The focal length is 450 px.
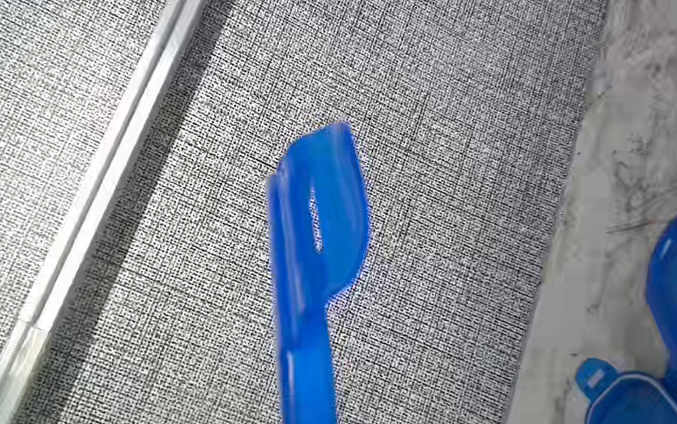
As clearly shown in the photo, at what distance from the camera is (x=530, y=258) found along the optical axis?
1.678ft

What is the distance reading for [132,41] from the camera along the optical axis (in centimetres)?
45.4

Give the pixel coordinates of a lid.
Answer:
(316, 237)

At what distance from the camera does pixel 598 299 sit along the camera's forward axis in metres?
0.417

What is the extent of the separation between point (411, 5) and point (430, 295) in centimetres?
31.7

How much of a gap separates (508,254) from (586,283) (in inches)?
3.78

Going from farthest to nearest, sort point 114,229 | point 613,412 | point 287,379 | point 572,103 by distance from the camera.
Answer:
point 572,103 > point 114,229 > point 613,412 > point 287,379

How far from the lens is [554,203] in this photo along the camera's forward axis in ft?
1.680

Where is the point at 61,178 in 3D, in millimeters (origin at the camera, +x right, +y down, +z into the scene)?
(-279, -31, 426)

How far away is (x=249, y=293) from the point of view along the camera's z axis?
18.32 inches

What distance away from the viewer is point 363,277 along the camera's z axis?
0.490 metres

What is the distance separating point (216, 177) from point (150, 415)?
234 mm

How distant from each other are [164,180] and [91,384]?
20.1 cm

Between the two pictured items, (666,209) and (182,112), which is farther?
(182,112)

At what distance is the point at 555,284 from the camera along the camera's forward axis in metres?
0.467

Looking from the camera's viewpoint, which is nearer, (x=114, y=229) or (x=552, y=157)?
(x=114, y=229)

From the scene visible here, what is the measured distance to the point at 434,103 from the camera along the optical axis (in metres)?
0.527

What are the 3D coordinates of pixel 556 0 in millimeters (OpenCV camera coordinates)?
(270, -249, 579)
